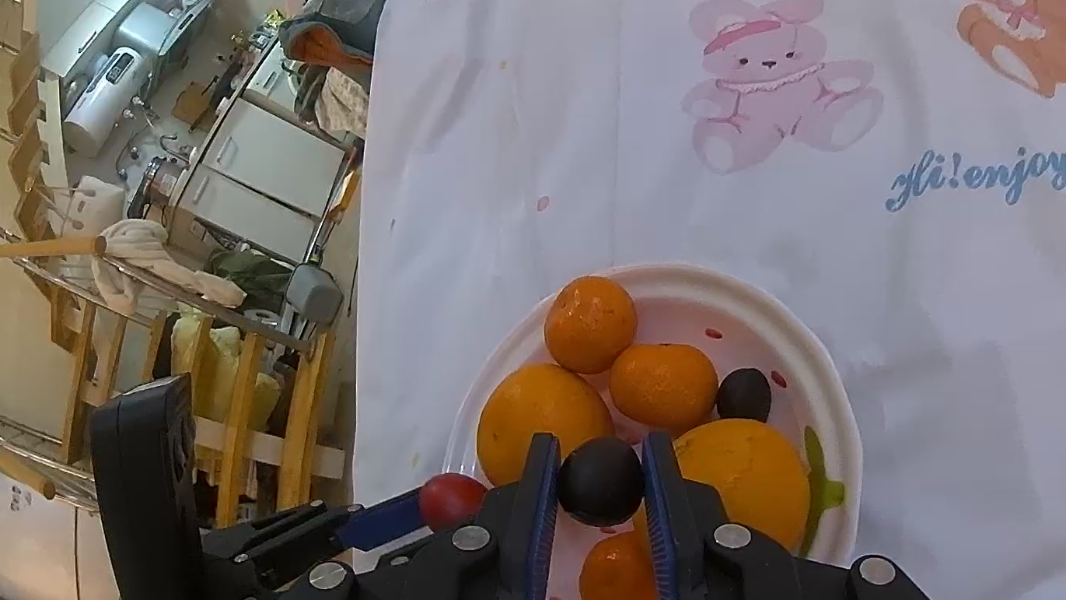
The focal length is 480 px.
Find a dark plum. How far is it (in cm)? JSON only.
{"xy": [599, 478], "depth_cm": 10.5}
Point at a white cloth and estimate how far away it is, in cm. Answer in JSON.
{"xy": [774, 158], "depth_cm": 21.3}
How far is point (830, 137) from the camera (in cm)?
19.6
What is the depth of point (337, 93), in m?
0.66
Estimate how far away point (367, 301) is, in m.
0.39
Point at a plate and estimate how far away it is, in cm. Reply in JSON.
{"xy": [833, 422], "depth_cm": 15.1}
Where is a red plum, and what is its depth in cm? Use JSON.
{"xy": [452, 500], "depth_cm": 19.1}
